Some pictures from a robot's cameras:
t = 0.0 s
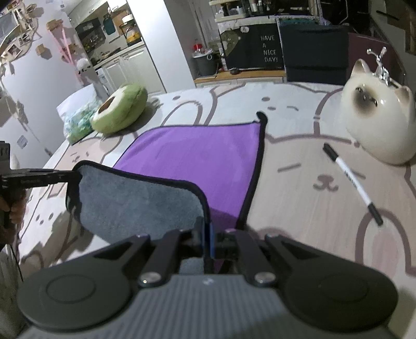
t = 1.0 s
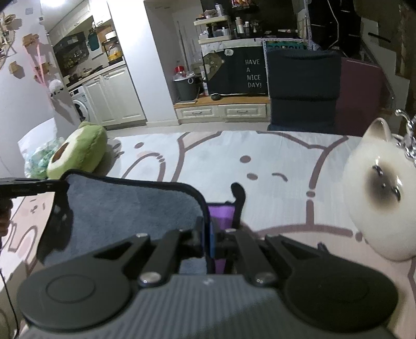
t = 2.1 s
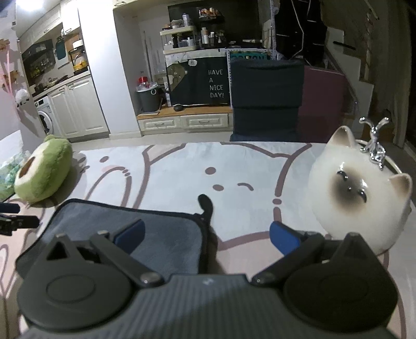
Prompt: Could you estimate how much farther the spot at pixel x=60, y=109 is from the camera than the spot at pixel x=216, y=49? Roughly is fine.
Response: 43 centimetres

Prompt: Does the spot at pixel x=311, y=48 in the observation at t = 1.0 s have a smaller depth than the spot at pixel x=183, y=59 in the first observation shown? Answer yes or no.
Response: yes

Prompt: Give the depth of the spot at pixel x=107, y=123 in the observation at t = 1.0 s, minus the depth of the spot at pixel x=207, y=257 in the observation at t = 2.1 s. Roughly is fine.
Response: 226 centimetres

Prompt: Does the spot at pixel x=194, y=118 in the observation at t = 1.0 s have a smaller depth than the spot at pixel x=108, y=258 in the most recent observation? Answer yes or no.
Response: no

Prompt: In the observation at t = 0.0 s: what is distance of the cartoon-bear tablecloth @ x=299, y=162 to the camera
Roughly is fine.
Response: 25 centimetres

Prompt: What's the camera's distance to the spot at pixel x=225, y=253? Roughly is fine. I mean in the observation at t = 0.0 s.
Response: 9 centimetres

